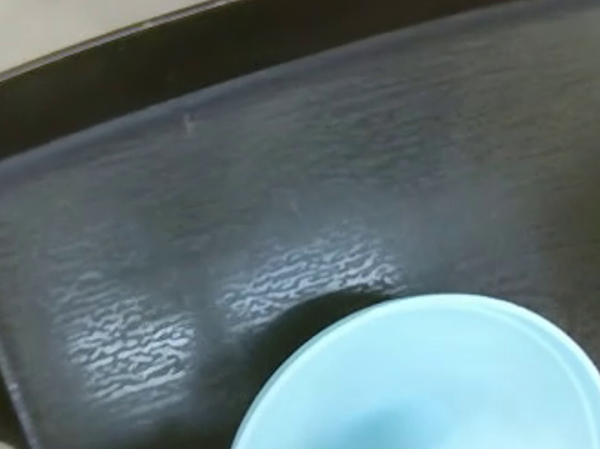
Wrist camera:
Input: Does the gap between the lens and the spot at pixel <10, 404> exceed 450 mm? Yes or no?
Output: No.
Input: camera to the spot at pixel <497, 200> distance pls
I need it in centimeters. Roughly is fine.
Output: 23 cm.
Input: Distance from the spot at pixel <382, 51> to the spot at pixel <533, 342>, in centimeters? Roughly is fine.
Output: 11 cm.
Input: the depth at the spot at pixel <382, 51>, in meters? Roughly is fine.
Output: 0.22 m.
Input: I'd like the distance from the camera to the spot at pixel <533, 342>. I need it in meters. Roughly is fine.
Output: 0.17 m.
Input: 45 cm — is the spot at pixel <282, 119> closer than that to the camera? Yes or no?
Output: Yes.
